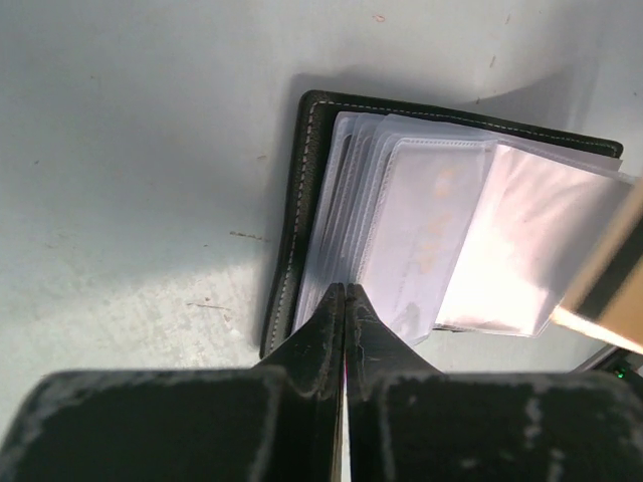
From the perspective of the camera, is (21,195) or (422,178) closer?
(21,195)

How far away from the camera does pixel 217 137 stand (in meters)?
0.124

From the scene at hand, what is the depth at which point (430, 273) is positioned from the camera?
17.0 cm

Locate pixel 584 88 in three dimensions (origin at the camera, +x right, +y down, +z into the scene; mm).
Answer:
(125, -73, 197)

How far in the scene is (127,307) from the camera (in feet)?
0.445

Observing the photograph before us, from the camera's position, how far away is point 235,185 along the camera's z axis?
133 millimetres

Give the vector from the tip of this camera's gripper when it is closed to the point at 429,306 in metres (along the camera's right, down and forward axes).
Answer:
(0.038, 0.010, 0.033)

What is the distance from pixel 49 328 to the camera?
0.417 feet

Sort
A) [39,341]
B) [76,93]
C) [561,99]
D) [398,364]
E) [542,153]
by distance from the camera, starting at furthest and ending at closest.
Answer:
[561,99] → [542,153] → [39,341] → [76,93] → [398,364]

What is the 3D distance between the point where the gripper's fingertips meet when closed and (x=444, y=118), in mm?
72

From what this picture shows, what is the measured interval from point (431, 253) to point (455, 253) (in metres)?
0.016

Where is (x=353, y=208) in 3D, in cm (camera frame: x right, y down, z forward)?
(1.0, -1.0, 13.8)

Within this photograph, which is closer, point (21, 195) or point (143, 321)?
point (21, 195)

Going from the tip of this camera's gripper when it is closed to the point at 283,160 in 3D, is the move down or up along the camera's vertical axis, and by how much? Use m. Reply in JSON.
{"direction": "up", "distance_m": 0.044}

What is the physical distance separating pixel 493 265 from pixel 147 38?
0.157 metres

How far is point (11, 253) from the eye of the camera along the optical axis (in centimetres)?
11.3

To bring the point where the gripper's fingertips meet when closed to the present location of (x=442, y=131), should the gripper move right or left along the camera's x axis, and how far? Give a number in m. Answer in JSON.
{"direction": "right", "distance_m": 0.032}

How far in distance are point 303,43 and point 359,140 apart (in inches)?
1.23

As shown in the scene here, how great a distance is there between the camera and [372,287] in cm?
15.5

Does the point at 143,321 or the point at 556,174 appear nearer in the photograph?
the point at 143,321

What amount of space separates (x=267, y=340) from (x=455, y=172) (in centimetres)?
9.4

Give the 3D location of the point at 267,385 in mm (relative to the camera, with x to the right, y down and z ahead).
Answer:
(-4, 11, 34)

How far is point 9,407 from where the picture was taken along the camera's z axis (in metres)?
0.132

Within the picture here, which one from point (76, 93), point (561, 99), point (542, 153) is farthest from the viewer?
point (561, 99)

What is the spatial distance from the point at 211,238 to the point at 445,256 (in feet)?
0.297

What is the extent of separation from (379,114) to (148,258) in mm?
84

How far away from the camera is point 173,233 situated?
5.16 inches
